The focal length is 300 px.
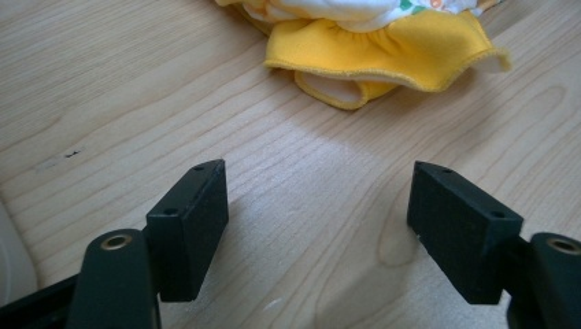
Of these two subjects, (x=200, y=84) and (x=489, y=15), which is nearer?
(x=200, y=84)

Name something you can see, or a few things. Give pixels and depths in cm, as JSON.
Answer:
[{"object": "yellow frill", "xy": [384, 55], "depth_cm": 12.0}]

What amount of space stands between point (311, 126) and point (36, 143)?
112mm

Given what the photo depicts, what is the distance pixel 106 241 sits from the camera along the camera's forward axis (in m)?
0.062

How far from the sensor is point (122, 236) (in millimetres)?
64

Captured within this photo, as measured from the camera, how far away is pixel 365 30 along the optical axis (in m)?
0.120

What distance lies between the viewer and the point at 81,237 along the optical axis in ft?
0.334

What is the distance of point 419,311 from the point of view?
93 millimetres

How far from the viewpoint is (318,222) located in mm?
106

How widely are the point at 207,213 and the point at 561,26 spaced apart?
20.9cm

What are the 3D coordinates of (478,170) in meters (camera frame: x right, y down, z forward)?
(0.075, 0.002, 0.118)

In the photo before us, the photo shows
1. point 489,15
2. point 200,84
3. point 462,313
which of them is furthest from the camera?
point 489,15

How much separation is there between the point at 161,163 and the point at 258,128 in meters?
0.041

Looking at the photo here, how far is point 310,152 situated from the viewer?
119 mm

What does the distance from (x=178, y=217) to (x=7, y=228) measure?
7.8 cm

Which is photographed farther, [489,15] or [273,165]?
[489,15]

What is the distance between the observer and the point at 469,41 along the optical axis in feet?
0.337

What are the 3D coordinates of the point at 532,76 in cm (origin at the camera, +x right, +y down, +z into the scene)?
(11.8, -4.3, 14.3)
